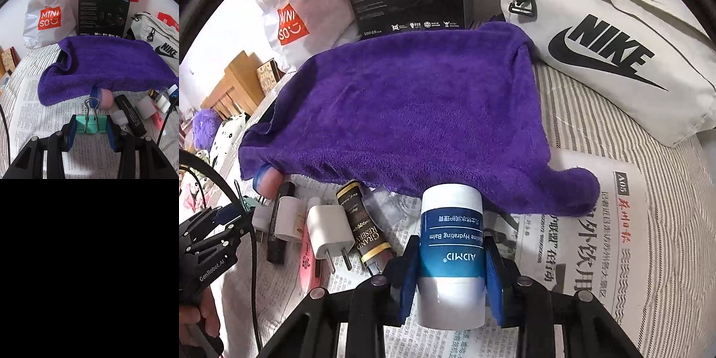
dist the newspaper @ <27, 110> to the purple towel @ <106, 64> in cm?
19.9 centimetres
How far does the newspaper @ <27, 110> lie from the point of view of this shot in cm?
12.5 centimetres
is the purple towel @ <106, 64> behind point <127, 82> depth-wise
Write 1 for yes and 0 for no.
1
What's the straight distance from point <21, 107> over to point <103, 43> in cm?
30.0 centimetres
